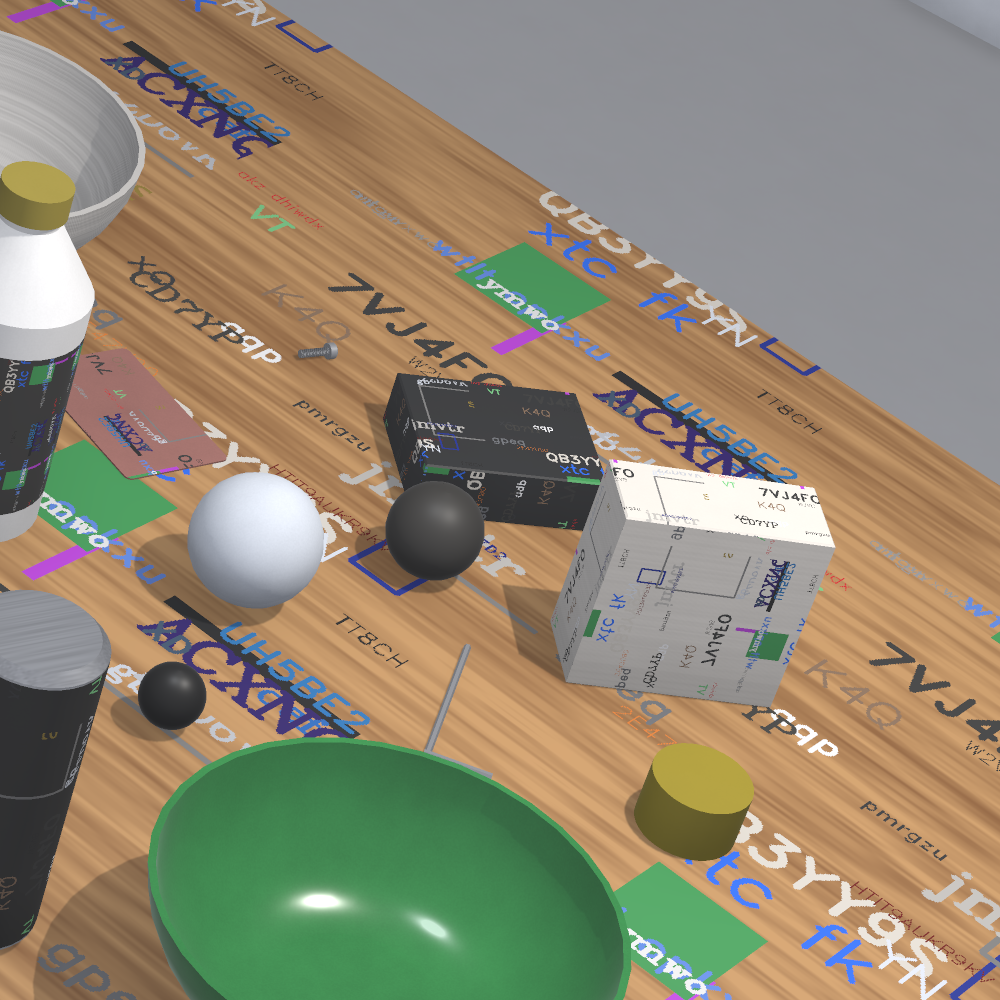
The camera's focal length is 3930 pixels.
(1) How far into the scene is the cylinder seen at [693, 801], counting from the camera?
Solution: 1.58 meters
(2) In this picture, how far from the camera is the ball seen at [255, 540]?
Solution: 1.61 meters
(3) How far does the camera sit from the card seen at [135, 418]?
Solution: 1.73 meters
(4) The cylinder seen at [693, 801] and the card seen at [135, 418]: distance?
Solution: 0.32 meters
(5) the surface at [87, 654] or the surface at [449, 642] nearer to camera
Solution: The surface at [87, 654]
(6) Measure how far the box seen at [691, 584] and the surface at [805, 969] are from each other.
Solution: 0.18 meters
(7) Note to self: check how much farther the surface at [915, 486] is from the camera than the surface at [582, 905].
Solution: 0.39 meters
